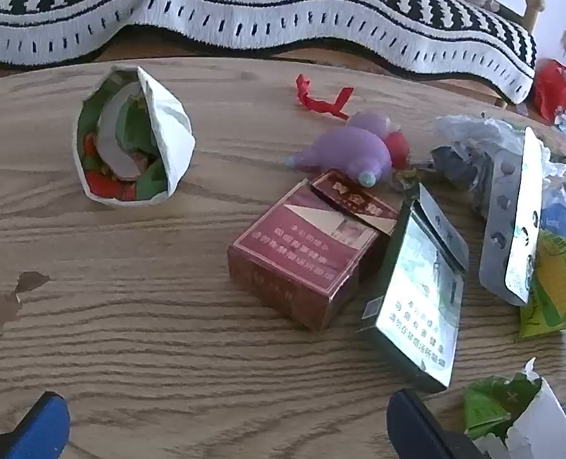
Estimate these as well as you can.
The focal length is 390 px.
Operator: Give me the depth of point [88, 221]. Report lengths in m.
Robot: 0.207 m
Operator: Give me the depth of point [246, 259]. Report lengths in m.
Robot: 0.179 m
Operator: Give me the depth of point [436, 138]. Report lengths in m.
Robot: 0.343 m
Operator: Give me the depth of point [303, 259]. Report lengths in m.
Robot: 0.181 m
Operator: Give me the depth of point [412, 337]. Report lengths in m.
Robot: 0.167 m
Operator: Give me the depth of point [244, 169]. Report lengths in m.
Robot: 0.259 m
